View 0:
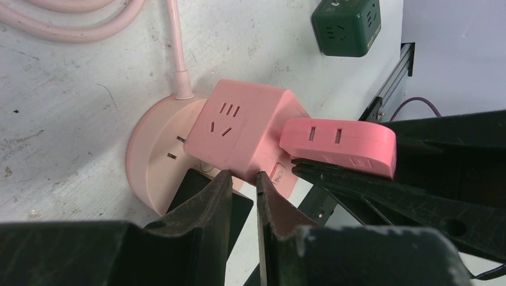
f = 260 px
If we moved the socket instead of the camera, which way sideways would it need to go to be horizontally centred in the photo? Right
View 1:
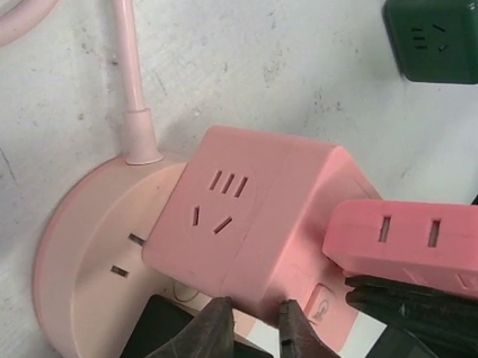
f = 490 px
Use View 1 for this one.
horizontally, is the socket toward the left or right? Left
